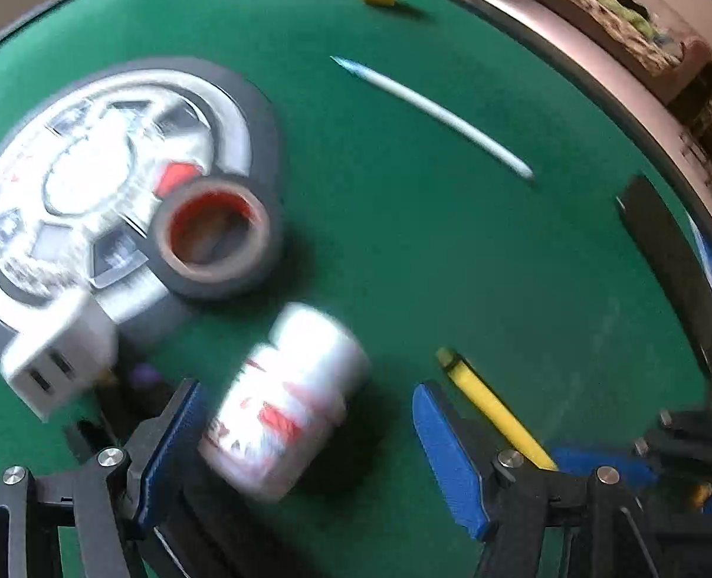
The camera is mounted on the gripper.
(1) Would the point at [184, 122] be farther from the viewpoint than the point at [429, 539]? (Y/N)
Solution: Y
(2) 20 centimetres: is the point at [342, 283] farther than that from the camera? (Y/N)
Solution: N
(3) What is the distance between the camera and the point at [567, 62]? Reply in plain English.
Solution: It's about 29.0 centimetres away.
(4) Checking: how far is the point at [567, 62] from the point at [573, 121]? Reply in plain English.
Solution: It comes to 11.7 centimetres.
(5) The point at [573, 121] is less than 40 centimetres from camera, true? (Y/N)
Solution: Y
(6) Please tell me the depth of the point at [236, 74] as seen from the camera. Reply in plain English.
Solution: 20.2 centimetres, roughly.
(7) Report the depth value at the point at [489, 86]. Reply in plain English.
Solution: Roughly 24.1 centimetres from the viewpoint.
